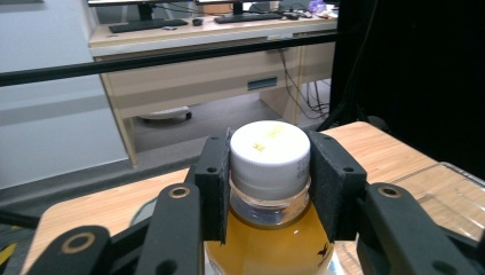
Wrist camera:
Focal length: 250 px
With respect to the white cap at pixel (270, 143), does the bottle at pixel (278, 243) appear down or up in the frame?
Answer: Down
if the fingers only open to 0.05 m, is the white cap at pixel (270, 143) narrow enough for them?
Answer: Yes
